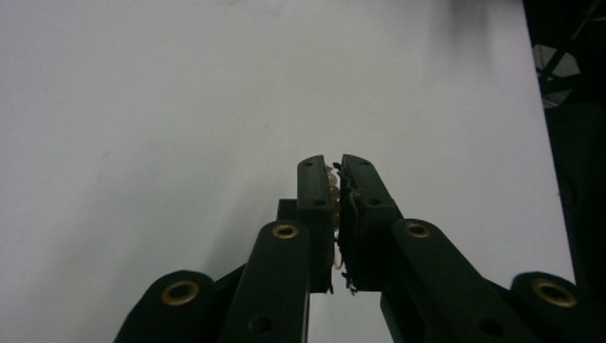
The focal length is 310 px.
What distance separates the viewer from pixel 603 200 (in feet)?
0.699

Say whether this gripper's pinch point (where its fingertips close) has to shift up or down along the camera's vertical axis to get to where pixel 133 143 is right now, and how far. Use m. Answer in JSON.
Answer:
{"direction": "up", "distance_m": 0.023}

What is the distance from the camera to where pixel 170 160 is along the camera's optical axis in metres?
0.165

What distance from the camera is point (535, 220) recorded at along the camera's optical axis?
0.186m

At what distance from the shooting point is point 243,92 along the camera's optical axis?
0.198 meters

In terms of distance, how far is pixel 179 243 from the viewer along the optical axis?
14.4 centimetres

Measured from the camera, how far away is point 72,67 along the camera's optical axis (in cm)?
18.4

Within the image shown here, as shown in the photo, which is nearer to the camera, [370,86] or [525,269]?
[525,269]

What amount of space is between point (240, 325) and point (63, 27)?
239mm

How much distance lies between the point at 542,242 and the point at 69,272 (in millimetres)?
244

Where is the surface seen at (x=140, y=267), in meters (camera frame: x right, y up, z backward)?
(-0.072, -0.042, -0.136)

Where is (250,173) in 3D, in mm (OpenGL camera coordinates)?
(-28, -1, -169)

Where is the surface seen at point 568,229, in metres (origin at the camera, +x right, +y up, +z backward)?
(0.170, -0.037, -0.197)

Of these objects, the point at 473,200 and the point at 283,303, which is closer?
the point at 283,303

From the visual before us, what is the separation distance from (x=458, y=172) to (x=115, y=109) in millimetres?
208

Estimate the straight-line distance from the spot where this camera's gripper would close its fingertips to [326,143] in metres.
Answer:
0.079

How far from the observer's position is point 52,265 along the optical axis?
13.1 cm

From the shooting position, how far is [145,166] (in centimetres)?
16.0

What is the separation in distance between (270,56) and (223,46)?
33mm

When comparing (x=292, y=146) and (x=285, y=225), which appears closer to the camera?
(x=285, y=225)

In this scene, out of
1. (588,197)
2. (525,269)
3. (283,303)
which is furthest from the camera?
(588,197)

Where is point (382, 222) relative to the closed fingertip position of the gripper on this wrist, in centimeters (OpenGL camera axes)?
(1.0, -0.5, 3.6)

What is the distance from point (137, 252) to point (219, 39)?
15.3 centimetres

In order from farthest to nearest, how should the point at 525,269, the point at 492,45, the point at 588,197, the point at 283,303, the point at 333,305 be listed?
the point at 492,45
the point at 588,197
the point at 525,269
the point at 333,305
the point at 283,303

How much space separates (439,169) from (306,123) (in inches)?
3.46

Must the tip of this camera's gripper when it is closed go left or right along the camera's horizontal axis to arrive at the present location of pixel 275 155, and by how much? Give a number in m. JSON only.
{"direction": "left", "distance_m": 0.026}

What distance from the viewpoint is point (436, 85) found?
0.234 m
